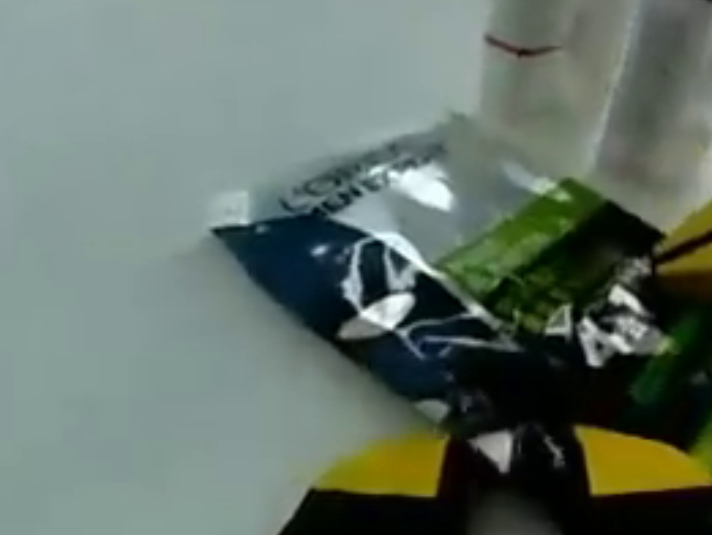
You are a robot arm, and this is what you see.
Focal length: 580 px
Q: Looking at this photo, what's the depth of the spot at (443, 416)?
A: About 5.2 inches.
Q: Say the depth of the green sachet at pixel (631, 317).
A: About 5.8 inches.
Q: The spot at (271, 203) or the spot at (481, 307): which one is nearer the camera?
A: The spot at (481, 307).
